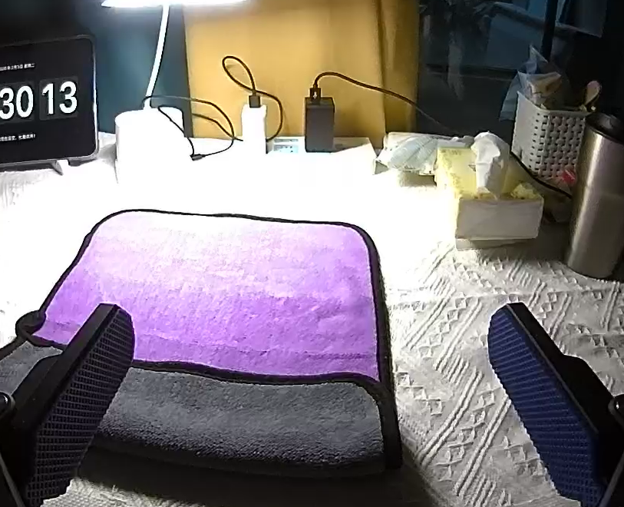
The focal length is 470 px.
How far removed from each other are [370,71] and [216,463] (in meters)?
0.510

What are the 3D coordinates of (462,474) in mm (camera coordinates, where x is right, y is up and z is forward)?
(97, -149, 278)

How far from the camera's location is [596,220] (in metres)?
0.405

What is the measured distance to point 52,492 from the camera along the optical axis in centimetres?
7.3

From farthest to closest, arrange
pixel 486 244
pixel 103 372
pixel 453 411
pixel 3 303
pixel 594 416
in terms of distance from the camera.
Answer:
pixel 486 244, pixel 3 303, pixel 453 411, pixel 103 372, pixel 594 416

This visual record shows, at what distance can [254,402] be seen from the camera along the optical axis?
31.8 centimetres

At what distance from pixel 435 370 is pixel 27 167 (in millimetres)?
594

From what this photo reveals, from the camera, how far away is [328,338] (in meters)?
0.378

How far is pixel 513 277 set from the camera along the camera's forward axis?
1.467ft

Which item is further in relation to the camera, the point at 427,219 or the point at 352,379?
the point at 427,219

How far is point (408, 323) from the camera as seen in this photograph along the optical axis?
0.398 meters

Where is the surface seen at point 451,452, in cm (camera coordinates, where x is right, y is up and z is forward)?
(9.3, -13.8, 29.3)

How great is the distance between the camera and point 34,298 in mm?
391

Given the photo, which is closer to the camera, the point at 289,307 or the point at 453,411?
the point at 453,411

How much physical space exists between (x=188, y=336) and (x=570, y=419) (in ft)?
1.093

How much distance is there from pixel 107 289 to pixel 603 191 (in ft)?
1.555

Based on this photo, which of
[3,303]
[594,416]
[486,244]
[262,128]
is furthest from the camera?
[262,128]

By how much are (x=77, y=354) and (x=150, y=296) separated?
33.2 cm

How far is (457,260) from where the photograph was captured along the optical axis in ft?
1.554

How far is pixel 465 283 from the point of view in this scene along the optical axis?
0.442 meters

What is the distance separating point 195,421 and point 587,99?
1.987 feet

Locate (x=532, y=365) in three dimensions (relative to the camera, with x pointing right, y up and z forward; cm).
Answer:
(4.8, -2.6, 9.6)
